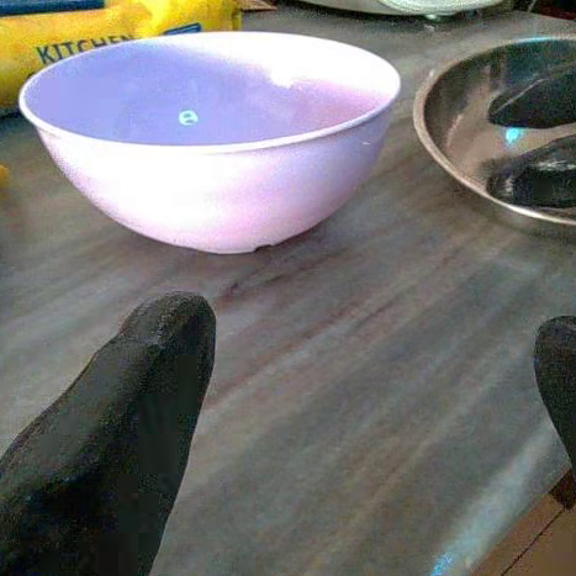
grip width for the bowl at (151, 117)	11.4 centimeters
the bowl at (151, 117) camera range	22.6 centimeters
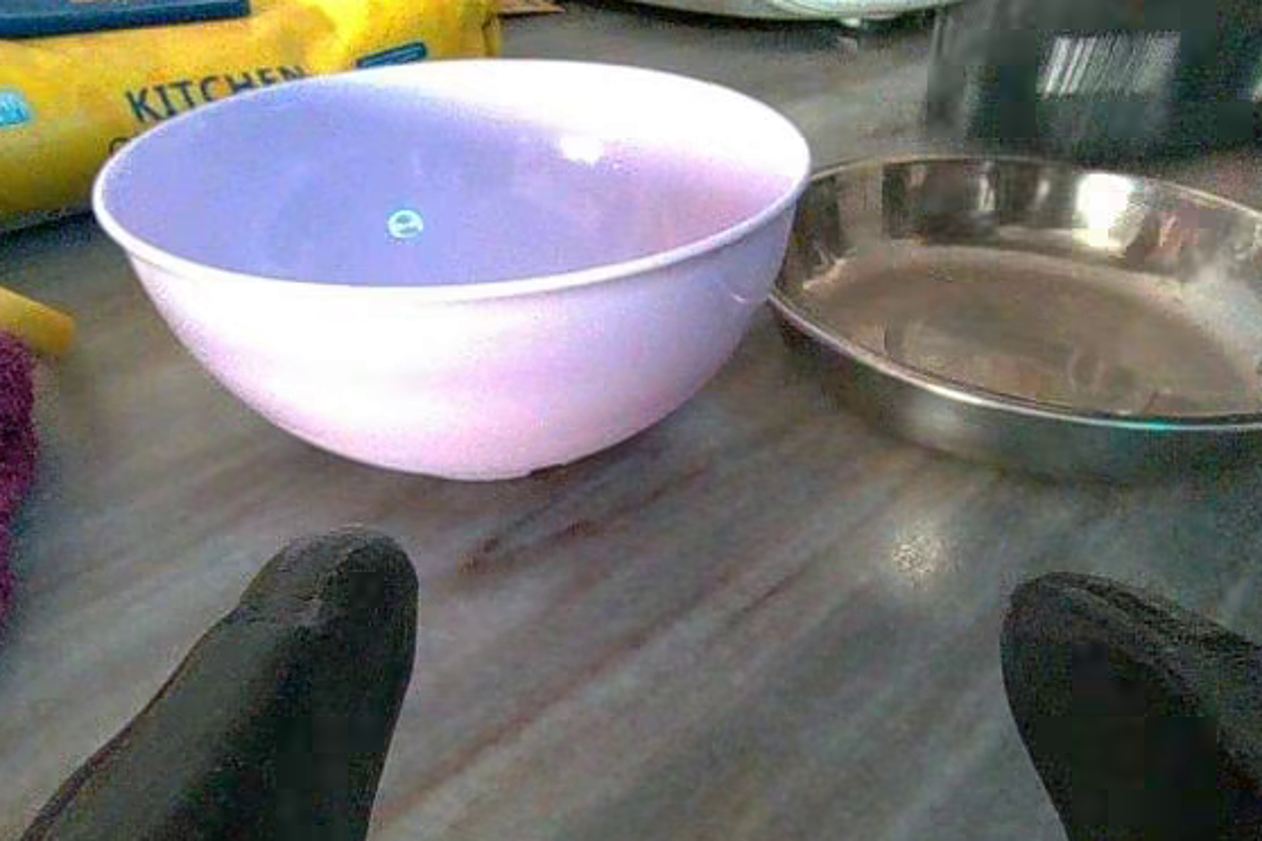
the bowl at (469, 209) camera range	24.0 centimeters
